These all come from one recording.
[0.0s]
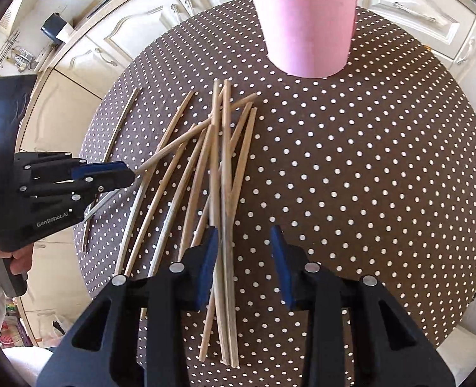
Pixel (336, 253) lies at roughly 12.0 cm from the camera.
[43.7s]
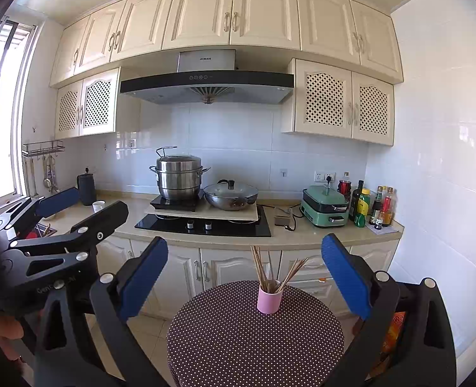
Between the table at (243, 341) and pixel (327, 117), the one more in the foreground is the table at (243, 341).
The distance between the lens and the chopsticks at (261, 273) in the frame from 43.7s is 63.8 cm.
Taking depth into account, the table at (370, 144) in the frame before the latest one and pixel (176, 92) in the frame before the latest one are 19.4 cm apart.
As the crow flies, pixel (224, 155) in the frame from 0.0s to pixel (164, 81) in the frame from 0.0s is 13.9 cm.
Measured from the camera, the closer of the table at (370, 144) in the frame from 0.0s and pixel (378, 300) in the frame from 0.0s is pixel (378, 300) in the frame from 0.0s.
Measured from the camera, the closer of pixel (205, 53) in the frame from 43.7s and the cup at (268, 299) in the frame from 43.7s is the cup at (268, 299) in the frame from 43.7s.
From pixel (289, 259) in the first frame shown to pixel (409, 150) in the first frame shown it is 13.4 cm.
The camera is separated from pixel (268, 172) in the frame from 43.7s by 140.2 cm.
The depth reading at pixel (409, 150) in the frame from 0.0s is 11.0 cm.
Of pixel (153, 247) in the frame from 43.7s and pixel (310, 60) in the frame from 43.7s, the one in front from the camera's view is pixel (153, 247) in the frame from 43.7s.
